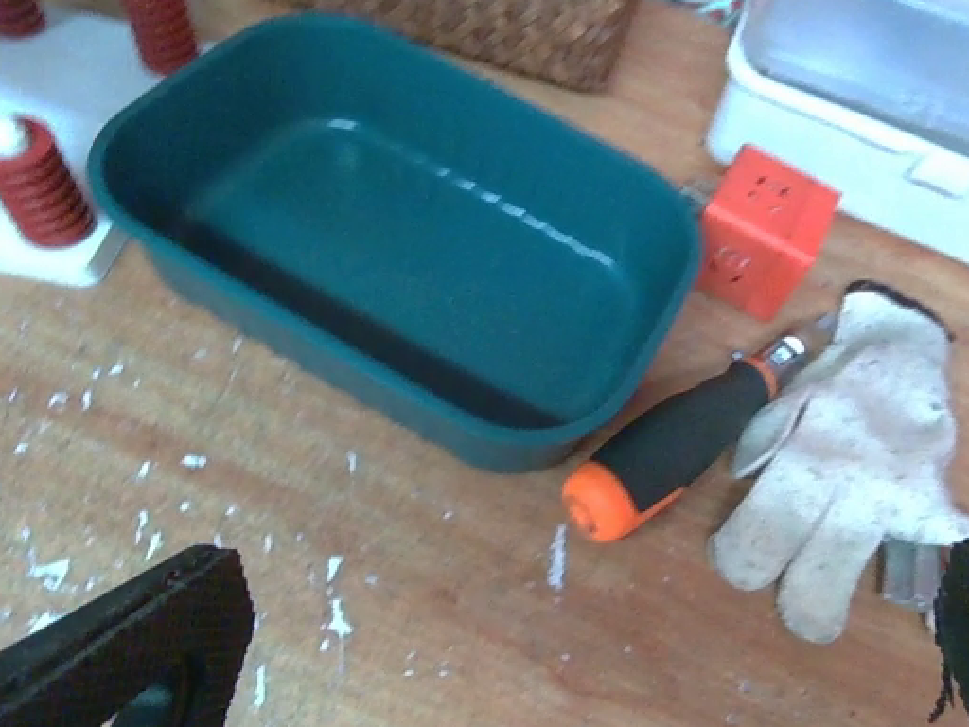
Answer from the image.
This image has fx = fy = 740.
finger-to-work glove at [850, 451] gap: 26.2 cm.
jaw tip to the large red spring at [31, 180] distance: 30.9 cm.
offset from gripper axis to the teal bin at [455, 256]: Left 7.4 cm / down 6.7 cm.
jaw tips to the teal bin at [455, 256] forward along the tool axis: 28.2 cm.
